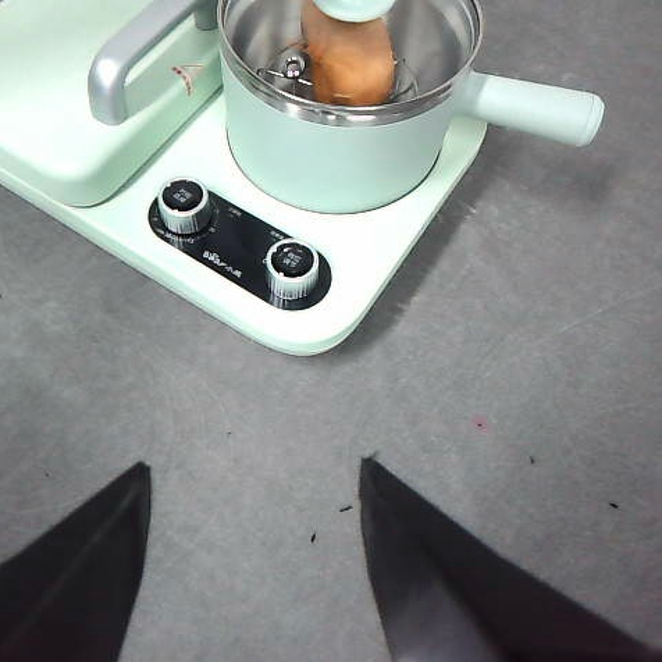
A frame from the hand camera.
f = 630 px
The distance from the gripper fingertips to the orange-brown potato is what in centimeters?
Answer: about 31.8 centimeters
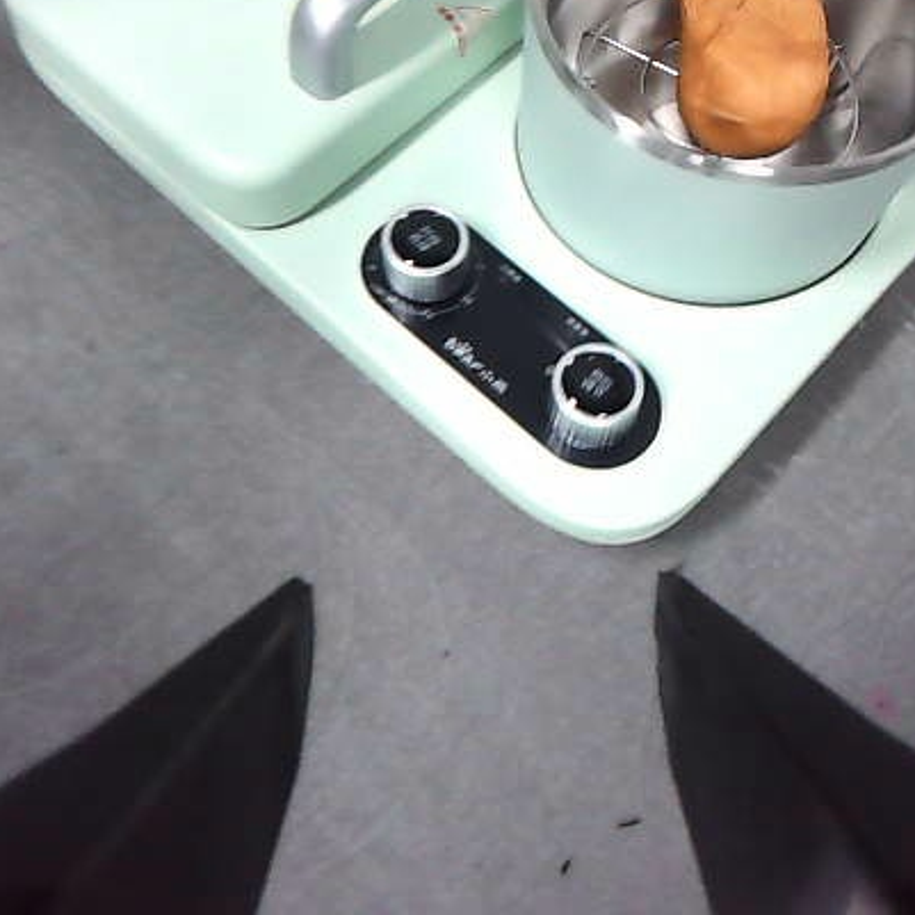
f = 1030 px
The distance from the gripper fingertips to the orange-brown potato is what in centimeters?
Answer: about 27.8 centimeters
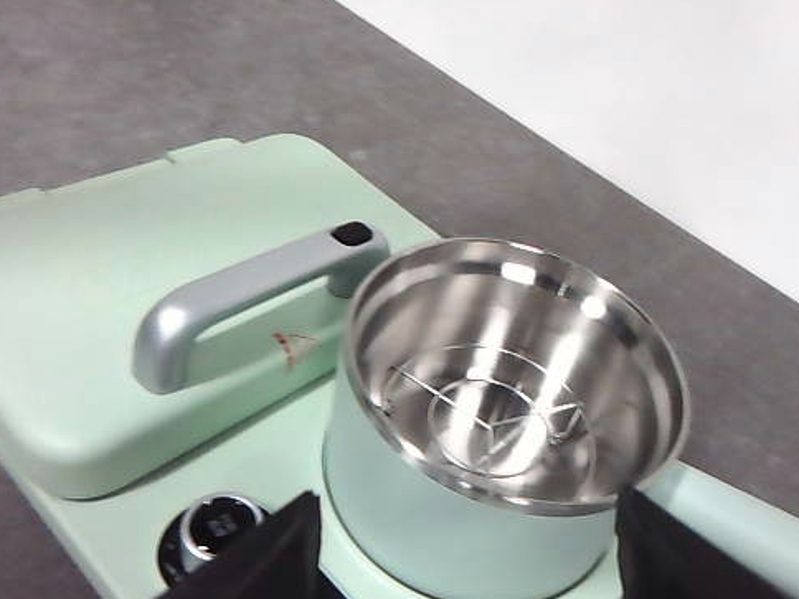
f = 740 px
The distance from the gripper fingertips to the steamer at pixel (504,421) is what in centimeters?
Answer: about 25.5 centimeters
